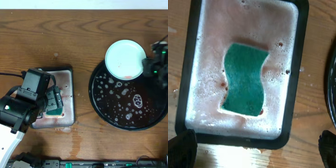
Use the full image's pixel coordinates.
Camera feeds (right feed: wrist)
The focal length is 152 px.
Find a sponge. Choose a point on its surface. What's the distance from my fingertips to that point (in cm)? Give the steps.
Where the fingertips would meet: pixel (256, 137), depth ≈ 9.5 cm
Sponge: pixel (244, 80), depth ≈ 25.4 cm
Ahead = object depth − fingertip depth = 25.4 − 9.5 = 15.9 cm
Right of the fingertips ≈ -2.1 cm
Down from the fingertips ≈ -4.1 cm
Straight-line distance = √(ahead² + right² + down²) = √(15.9² + (-2.1)² + (-4.1)²) = 16.6 cm
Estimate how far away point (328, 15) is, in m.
0.299
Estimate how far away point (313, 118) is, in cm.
30.7
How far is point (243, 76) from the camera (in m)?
0.254
